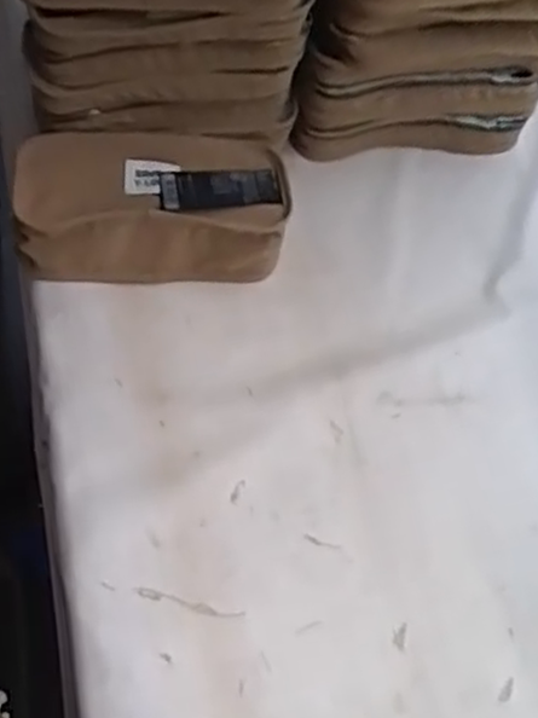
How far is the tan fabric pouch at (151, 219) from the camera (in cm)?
61.3
